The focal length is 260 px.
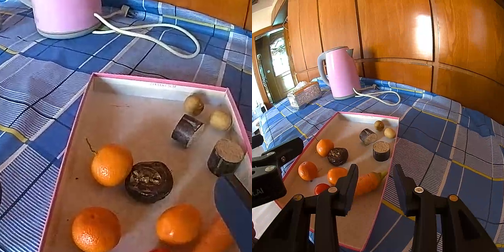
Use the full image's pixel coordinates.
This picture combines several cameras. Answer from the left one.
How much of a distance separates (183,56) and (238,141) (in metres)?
0.20

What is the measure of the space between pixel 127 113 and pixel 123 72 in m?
0.10

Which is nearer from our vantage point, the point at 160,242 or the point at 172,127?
the point at 160,242

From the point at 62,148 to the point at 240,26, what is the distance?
474 mm

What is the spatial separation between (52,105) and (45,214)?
15.2 centimetres

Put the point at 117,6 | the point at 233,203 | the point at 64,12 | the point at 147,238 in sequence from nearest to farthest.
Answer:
the point at 233,203 → the point at 147,238 → the point at 64,12 → the point at 117,6

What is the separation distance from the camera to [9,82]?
0.36 m

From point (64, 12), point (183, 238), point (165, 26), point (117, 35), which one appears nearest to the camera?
point (183, 238)

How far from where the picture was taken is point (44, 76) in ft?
1.22

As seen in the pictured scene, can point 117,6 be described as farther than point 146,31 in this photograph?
Yes

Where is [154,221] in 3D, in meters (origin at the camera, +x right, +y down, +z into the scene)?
(0.026, 0.086, 0.219)

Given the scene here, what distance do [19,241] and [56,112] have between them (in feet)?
0.55

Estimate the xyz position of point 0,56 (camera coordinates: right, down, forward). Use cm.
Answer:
(-23.2, -12.6, 42.0)

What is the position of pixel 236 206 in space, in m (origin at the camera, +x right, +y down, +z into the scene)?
(0.043, 0.032, 0.091)

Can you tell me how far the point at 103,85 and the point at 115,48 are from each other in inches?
5.29

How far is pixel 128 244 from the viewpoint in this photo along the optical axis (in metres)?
0.20

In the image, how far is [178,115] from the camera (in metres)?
0.32

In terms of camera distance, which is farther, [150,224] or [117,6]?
[117,6]

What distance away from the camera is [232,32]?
0.51 m

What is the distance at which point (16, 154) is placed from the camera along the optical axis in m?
0.26

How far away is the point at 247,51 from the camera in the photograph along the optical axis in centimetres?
45.4

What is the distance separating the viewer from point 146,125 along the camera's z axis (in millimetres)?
305

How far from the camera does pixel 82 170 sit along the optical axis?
25.2 centimetres
